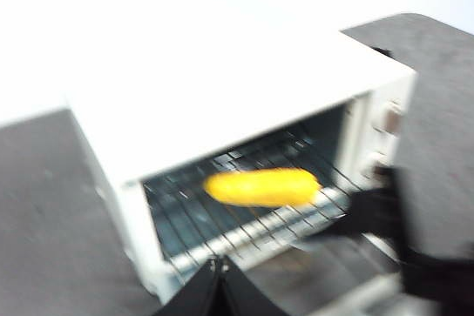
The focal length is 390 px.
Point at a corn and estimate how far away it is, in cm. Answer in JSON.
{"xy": [279, 187], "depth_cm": 45.7}
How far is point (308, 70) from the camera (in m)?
0.446
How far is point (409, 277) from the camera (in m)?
0.297
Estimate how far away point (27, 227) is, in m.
0.575
